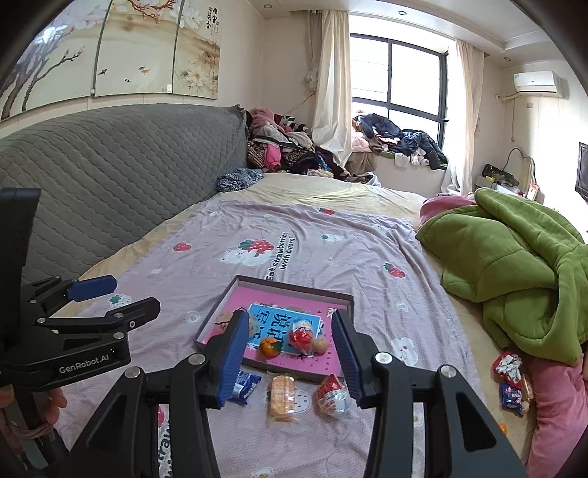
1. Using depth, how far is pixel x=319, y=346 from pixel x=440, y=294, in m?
0.395 m.
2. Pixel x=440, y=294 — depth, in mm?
531 mm.
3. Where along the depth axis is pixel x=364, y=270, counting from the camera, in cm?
64.3 cm.
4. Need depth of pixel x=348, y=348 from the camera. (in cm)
8.6 cm.
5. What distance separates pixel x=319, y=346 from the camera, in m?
0.400 m.
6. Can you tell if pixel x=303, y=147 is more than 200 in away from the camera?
No.
